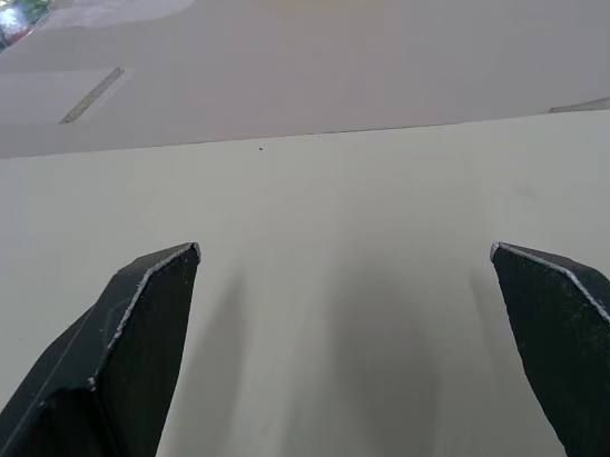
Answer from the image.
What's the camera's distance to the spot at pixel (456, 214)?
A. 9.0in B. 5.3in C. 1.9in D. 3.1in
B
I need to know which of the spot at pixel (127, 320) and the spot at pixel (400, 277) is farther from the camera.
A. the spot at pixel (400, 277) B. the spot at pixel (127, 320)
A
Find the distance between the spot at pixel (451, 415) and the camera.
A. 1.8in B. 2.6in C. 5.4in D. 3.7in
D
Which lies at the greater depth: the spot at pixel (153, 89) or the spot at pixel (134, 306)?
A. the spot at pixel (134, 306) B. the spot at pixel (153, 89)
B
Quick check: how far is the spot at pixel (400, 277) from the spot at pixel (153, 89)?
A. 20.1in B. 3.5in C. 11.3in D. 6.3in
D
